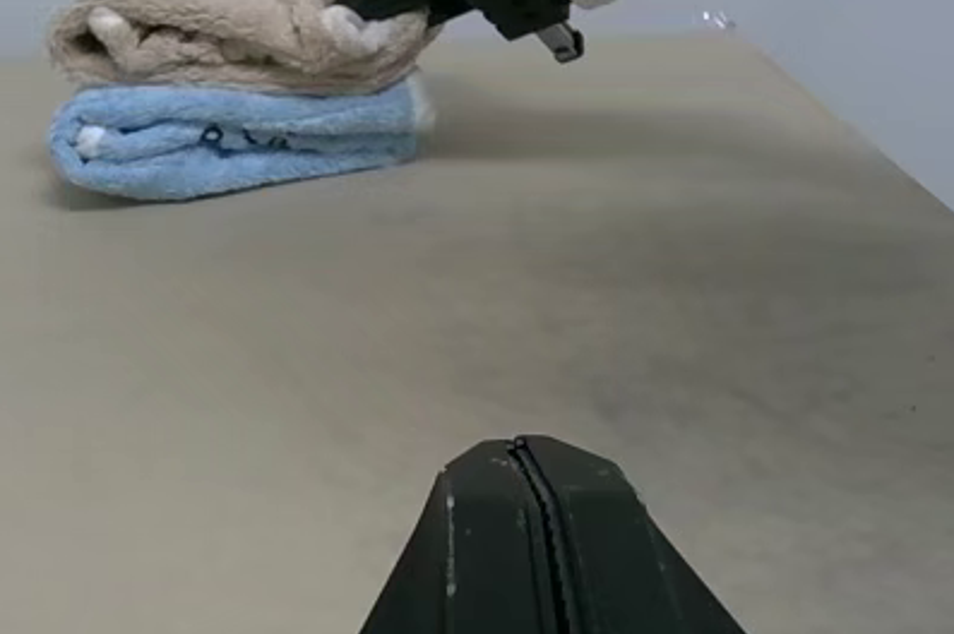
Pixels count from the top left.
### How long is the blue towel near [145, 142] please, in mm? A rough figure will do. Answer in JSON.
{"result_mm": 140}

